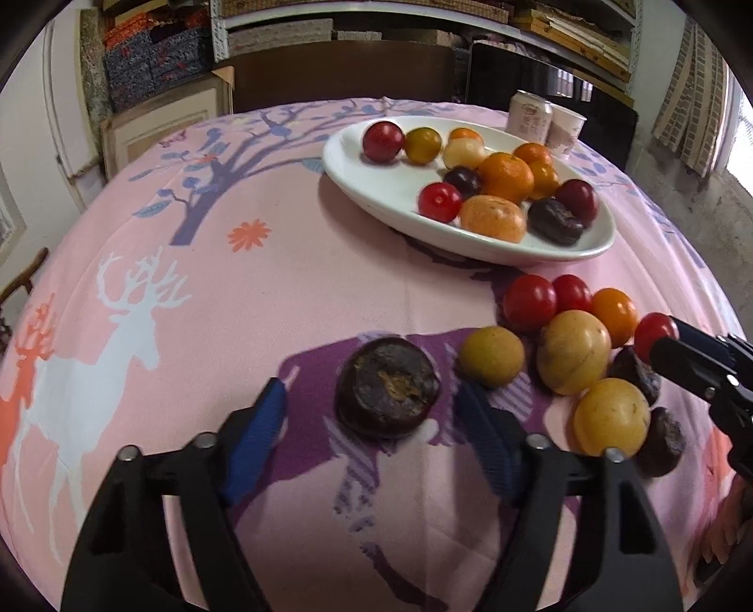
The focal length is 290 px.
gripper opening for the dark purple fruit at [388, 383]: 36 millimeters.
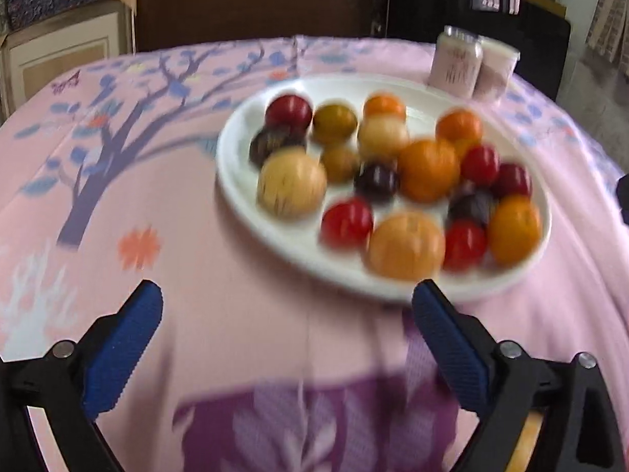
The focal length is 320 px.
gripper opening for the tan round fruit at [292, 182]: 38 millimeters.
